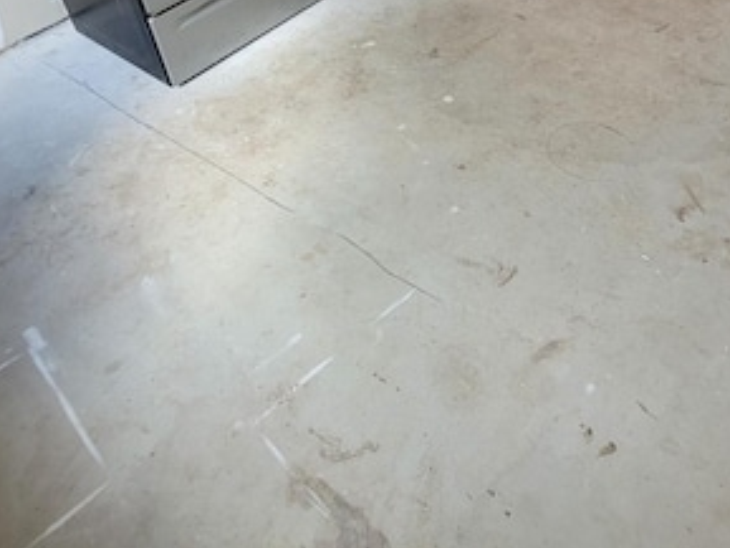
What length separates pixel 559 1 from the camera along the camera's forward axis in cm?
207

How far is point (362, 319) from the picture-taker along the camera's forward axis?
142 centimetres

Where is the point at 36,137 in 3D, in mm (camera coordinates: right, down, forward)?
(-960, -418, 1869)

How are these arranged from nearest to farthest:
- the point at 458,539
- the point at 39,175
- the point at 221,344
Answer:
1. the point at 458,539
2. the point at 221,344
3. the point at 39,175

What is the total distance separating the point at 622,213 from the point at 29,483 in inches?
54.2

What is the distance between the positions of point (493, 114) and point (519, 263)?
52 cm

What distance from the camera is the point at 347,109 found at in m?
1.82

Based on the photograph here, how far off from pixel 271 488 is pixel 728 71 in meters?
1.68

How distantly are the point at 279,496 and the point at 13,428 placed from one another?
0.56 meters

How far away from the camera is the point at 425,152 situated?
5.54 ft

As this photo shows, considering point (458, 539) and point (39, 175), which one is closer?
point (458, 539)

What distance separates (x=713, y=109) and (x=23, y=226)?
189 centimetres

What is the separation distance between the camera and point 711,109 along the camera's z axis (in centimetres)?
168

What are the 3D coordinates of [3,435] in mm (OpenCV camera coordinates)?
(-705, 297, 1361)

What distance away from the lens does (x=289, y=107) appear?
73.0 inches

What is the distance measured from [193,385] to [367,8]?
1.44 meters

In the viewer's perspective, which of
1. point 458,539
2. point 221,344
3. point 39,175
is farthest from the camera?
point 39,175

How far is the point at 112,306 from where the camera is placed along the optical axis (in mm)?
1503

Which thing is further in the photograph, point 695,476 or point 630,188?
point 630,188

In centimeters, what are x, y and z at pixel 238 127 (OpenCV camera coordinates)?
(-37, -44, 182)

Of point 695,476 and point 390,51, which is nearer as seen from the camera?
point 695,476

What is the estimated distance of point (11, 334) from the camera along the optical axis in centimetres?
149

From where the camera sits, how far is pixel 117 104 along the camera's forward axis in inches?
75.8
